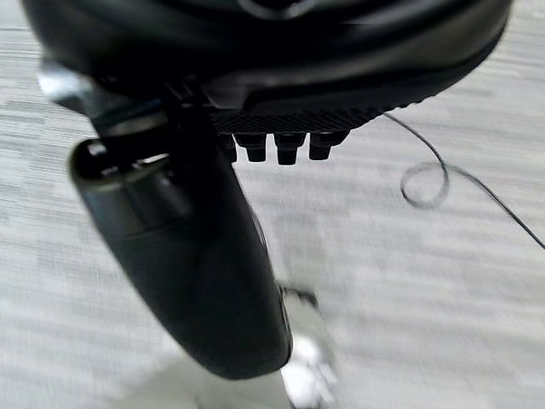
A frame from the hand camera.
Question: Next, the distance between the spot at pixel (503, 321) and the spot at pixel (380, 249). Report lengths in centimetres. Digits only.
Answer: 32.3

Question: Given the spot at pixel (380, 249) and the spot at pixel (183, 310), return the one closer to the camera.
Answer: spot at pixel (183, 310)

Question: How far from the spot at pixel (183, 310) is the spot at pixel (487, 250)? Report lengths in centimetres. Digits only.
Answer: 80.1

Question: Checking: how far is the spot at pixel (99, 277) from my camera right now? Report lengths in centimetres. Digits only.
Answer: 68.4

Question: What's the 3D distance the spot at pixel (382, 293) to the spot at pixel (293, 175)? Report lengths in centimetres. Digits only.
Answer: 37.5

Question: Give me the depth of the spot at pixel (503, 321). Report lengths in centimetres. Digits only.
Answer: 59.9

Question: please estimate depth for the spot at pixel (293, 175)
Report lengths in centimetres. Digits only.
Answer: 70.4

